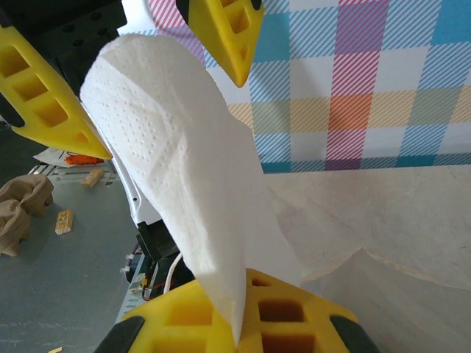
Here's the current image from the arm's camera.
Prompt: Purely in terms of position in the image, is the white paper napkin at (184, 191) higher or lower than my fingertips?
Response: higher

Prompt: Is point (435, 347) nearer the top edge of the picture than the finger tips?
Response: no

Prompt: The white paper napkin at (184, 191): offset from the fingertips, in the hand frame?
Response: 0.012 m to the left; 0.042 m up; 0.014 m back

